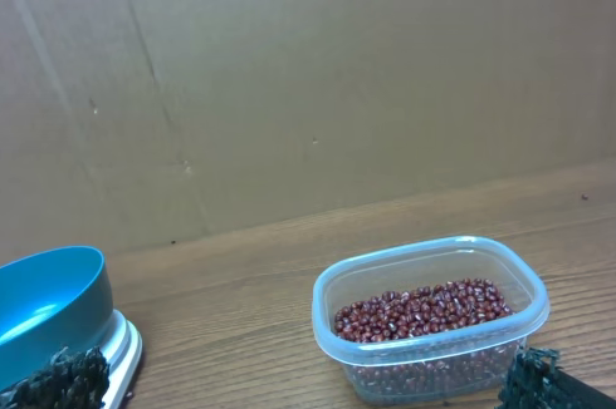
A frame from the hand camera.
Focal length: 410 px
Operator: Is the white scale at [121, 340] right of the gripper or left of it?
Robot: left
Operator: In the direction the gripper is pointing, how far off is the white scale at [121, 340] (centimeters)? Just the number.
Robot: 22.5
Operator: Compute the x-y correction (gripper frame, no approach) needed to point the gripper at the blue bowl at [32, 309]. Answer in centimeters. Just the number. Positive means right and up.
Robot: (-29.0, -18.4)
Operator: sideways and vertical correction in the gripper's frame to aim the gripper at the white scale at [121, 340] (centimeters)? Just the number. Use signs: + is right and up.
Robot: (-17.6, -18.4)
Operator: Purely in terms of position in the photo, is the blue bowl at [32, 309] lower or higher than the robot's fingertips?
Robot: higher
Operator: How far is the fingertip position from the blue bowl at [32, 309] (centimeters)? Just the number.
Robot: 43.9
